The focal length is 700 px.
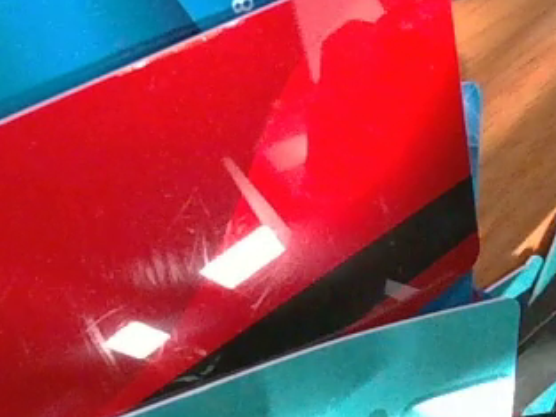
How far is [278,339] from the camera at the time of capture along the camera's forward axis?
0.092 meters

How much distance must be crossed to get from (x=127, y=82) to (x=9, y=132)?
12 mm

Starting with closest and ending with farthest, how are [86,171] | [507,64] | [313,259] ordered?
[86,171], [313,259], [507,64]

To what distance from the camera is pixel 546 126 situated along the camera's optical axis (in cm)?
12.9

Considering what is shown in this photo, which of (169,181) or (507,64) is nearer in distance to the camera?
(169,181)

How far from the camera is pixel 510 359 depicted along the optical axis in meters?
0.111

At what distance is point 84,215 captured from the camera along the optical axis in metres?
0.071

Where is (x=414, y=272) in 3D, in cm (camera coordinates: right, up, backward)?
(2.1, -1.0, -10.5)

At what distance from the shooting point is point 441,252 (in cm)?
10.8

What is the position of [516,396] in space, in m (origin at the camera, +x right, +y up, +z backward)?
(0.043, -0.034, -0.123)

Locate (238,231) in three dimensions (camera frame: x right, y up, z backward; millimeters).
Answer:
(-4, -3, -83)

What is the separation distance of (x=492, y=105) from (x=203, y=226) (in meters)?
0.061

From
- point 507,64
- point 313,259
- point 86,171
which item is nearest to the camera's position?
point 86,171

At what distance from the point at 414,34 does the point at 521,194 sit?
0.180 ft

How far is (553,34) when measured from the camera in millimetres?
120

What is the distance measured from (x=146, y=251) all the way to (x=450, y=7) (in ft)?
0.169

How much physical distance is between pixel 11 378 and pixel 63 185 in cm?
2.0

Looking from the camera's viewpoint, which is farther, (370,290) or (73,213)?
(370,290)

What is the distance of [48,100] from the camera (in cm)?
6.7

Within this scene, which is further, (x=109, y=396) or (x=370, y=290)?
(x=370, y=290)

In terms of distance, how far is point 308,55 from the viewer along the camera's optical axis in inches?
3.21

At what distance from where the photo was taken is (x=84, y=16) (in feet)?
0.220

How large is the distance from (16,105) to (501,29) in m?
0.077
